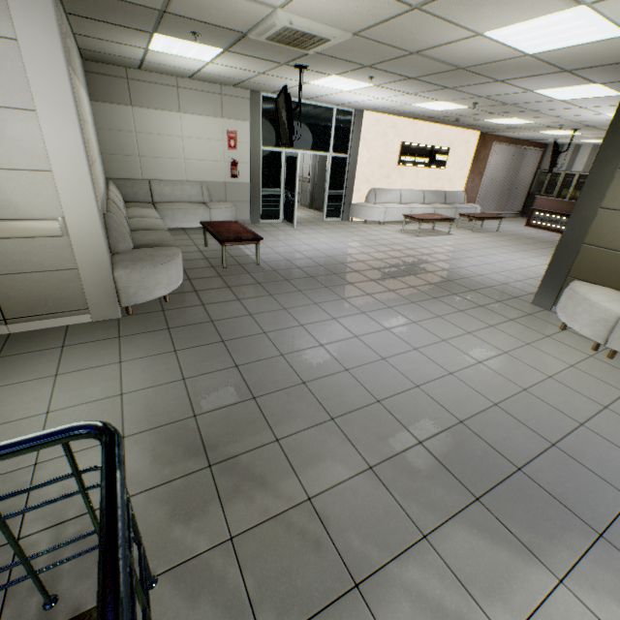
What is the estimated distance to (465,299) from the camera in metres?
5.17

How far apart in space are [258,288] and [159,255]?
149 cm

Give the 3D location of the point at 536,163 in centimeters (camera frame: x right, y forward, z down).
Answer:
(1062, 1455, -689)

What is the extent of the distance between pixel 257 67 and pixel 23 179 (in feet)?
14.8

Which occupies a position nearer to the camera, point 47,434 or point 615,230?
point 47,434

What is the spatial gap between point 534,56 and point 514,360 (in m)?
3.90

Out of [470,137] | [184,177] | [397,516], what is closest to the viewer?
[397,516]

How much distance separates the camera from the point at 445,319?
4449mm

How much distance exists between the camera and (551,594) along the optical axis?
1619 millimetres

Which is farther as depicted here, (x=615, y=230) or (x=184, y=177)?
(x=184, y=177)

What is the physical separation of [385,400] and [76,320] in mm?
3531

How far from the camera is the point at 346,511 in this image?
1.91 m

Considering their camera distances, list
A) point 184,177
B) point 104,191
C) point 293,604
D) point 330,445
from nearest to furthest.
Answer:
1. point 293,604
2. point 330,445
3. point 104,191
4. point 184,177

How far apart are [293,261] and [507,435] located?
4.70 metres

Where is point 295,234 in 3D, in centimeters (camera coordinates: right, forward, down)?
(-38, 838, -203)

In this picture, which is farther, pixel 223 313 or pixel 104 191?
pixel 104 191

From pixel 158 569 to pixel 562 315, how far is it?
5.26 meters

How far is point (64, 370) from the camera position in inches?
112

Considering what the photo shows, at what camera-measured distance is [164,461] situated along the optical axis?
2.12m

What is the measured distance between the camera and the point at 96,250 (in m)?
3.37

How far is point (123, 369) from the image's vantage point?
9.62ft

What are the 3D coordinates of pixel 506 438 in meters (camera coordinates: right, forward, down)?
(1.61, 2.54, 1.05)

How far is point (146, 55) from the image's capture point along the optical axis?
5.46 m
